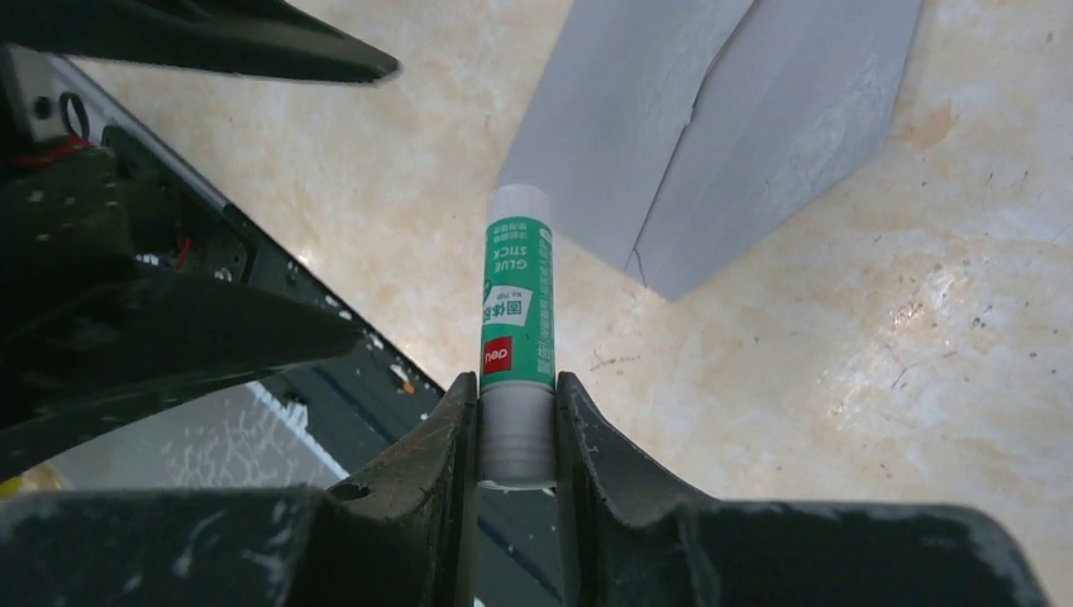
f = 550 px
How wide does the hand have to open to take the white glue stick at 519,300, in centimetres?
1.8 cm.

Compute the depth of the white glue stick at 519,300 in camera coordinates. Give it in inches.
5.5 in.

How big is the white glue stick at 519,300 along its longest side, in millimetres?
83 mm.

